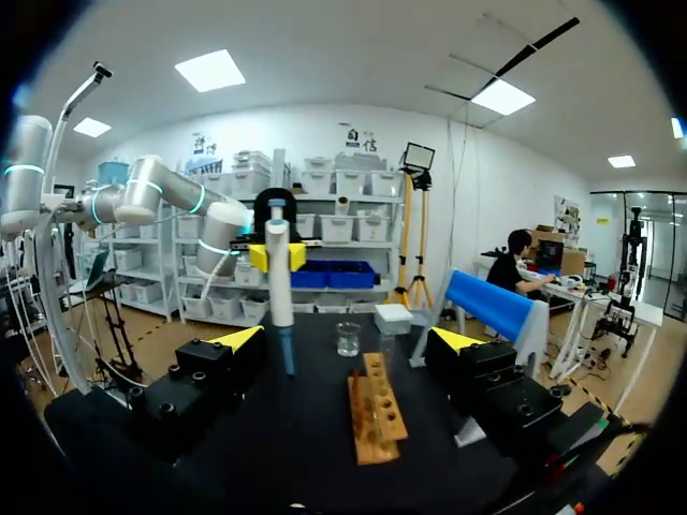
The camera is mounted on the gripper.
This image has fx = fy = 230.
Query: Could you check which is nearer to the camera, point (488, 210) or point (522, 313)?
Result: point (522, 313)
Query: What distance separates point (386, 61) from the camera? A rough figure will do.
Result: roughly 150 cm
Query: i need the depth for the rack @ (375, 412)
A rough figure will do.
Result: roughly 29 cm
